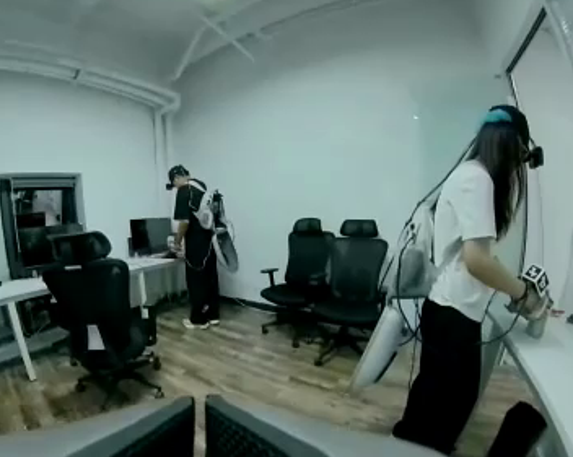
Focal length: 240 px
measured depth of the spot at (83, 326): 94.0 cm
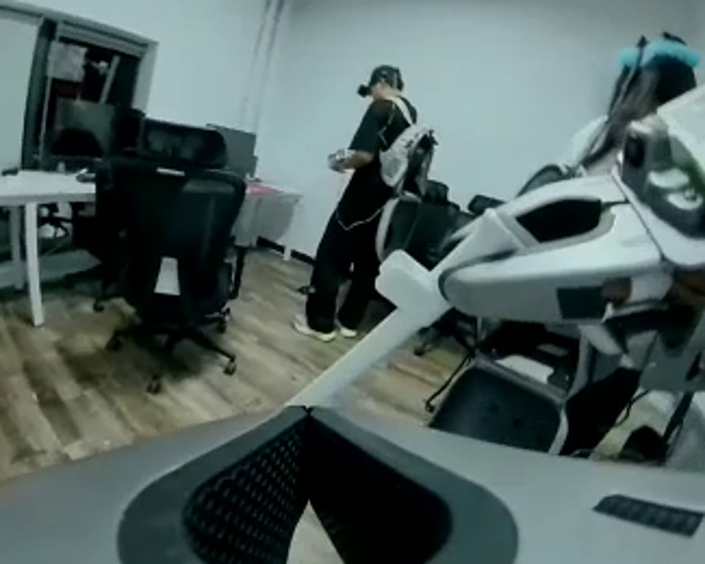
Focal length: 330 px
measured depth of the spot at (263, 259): 327.0 cm
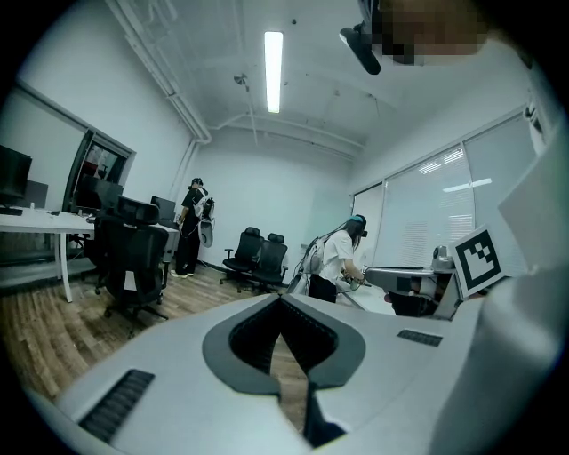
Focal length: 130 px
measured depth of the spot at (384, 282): 15.5 cm
